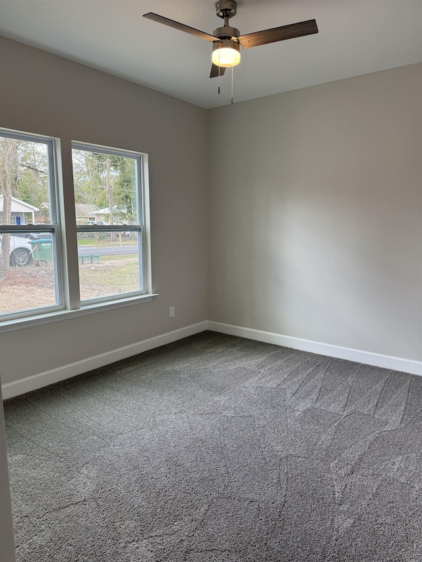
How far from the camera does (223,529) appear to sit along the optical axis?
175 centimetres

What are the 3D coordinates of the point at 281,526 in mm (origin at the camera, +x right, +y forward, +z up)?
(339, 1768, -1175)

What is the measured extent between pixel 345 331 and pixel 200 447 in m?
2.18

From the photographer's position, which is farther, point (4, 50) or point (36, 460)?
point (4, 50)

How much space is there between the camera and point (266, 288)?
443cm

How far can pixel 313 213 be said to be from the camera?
156 inches

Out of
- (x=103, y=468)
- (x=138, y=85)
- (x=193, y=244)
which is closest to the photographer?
(x=103, y=468)

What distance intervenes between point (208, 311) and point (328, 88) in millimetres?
2939

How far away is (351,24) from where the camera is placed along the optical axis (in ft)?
8.39

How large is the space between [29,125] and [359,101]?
9.77ft

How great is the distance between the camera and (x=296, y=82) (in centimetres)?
371

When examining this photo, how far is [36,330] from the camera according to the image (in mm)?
3129

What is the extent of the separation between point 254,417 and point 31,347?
192 cm

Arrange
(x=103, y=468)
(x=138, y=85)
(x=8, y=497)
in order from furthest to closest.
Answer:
(x=138, y=85) → (x=103, y=468) → (x=8, y=497)

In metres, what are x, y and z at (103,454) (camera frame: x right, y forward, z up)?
(-0.68, 2.32, -1.09)

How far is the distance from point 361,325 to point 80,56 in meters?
3.58

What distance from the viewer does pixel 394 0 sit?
230 cm

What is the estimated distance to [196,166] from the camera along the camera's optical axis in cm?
458

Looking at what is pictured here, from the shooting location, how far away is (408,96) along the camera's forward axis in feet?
10.9

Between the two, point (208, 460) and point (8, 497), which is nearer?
point (8, 497)

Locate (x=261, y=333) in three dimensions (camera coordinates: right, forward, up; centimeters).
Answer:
(62, 451, -64)

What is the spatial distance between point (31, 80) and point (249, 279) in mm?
2948

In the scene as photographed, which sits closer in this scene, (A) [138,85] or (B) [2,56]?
(B) [2,56]
